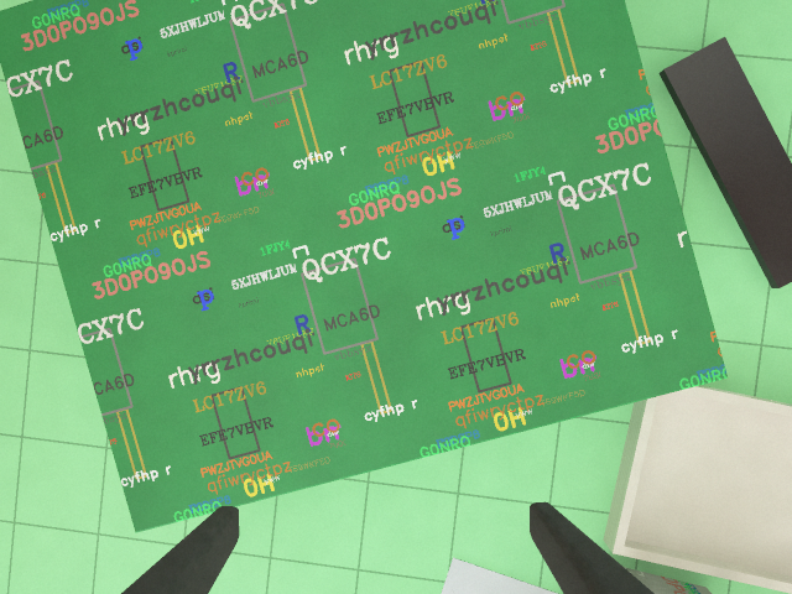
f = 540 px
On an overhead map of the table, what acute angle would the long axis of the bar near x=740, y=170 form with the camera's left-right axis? ~62°
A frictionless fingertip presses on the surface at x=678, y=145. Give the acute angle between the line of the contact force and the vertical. ~0°
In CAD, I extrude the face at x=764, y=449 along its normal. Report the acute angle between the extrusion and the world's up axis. ~0°
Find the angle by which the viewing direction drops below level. ~87°
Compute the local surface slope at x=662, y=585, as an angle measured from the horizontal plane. ~90°
